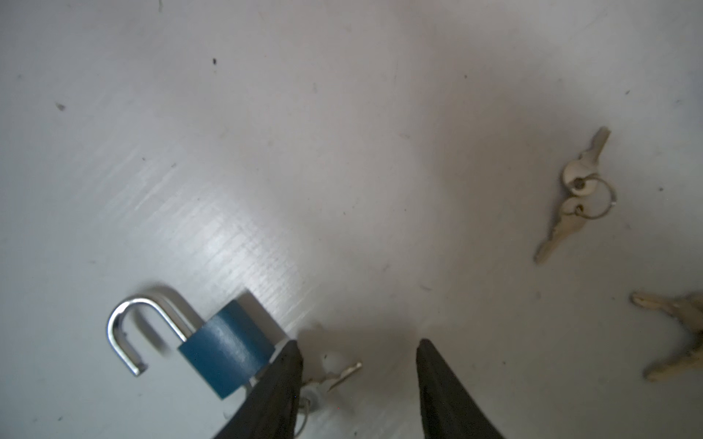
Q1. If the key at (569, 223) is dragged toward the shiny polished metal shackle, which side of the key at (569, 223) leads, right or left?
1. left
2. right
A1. 1

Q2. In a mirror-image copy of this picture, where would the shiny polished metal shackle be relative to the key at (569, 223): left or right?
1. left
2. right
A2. 2

